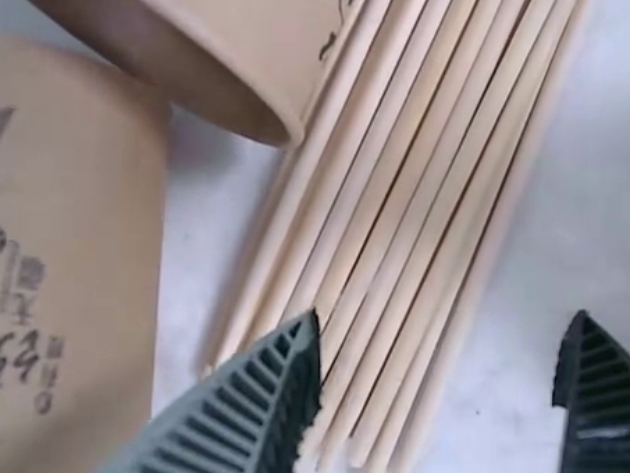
excess range of the surface at (x=188, y=313) relative to the surface at (x=99, y=245) = 4.8 cm
the chopsticks at (x=461, y=152) depth (from camera) = 15.5 cm
the surface at (x=11, y=430) or the surface at (x=213, y=283) in front = the surface at (x=11, y=430)
